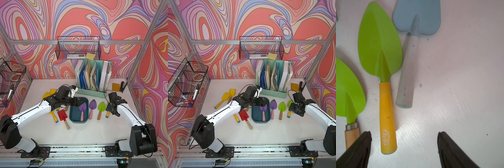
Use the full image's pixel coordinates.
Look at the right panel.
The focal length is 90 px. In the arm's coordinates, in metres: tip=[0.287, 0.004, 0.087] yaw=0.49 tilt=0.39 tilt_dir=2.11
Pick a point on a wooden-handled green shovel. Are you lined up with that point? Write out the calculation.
Wooden-handled green shovel: pixel (341, 86)
Going straight down, the gripper lands at: (407, 109)
Gap right in the picture ~ -0.119 m
Gap up in the picture ~ 0.041 m
Picture right, in the arm's axes = (cos(yaw), sin(yaw)) = (cos(0.49), sin(0.49)) = (0.882, 0.471)
Picture up, in the arm's axes = (-sin(yaw), cos(yaw)) = (-0.471, 0.882)
Move = gap right * picture right + gap up * picture up = -0.119 * (0.882, 0.471) + 0.041 * (-0.471, 0.882) = (-0.124, -0.020) m
New position = tip + move = (0.287, 0.004) + (-0.124, -0.020) = (0.163, -0.016) m
Length of the move = sqrt((-0.124)**2 + (-0.020)**2) = 0.126 m
Lined up (within 0.02 m)? 0.126 >= 0.02, so no
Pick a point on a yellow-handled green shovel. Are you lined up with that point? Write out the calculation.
Yellow-handled green shovel: pixel (387, 116)
Going straight down, the gripper lands at: (407, 109)
Gap right in the picture ~ -0.032 m
Gap up in the picture ~ -0.002 m
Picture right, in the arm's axes = (cos(yaw), sin(yaw)) = (cos(0.49), sin(0.49)) = (0.882, 0.471)
Picture up, in the arm's axes = (-sin(yaw), cos(yaw)) = (-0.471, 0.882)
Move = gap right * picture right + gap up * picture up = -0.032 * (0.882, 0.471) + (-0.002) * (-0.471, 0.882) = (-0.027, -0.017) m
New position = tip + move = (0.287, 0.004) + (-0.027, -0.017) = (0.260, -0.013) m
Length of the move = sqrt((-0.027)**2 + (-0.017)**2) = 0.032 m
Lined up (within 0.02 m)? 0.032 >= 0.02, so no
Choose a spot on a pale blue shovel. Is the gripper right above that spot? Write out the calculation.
Pale blue shovel: pixel (415, 19)
Going straight down, the gripper lands at: (407, 109)
Gap right in the picture ~ 0.012 m
Gap up in the picture ~ 0.146 m
Picture right, in the arm's axes = (cos(yaw), sin(yaw)) = (cos(0.49), sin(0.49)) = (0.882, 0.471)
Picture up, in the arm's axes = (-sin(yaw), cos(yaw)) = (-0.471, 0.882)
Move = gap right * picture right + gap up * picture up = 0.012 * (0.882, 0.471) + 0.146 * (-0.471, 0.882) = (-0.058, 0.134) m
New position = tip + move = (0.287, 0.004) + (-0.058, 0.134) = (0.229, 0.138) m
Length of the move = sqrt((-0.058)**2 + 0.134**2) = 0.146 m
Lined up (within 0.02 m)? 0.146 >= 0.02, so no
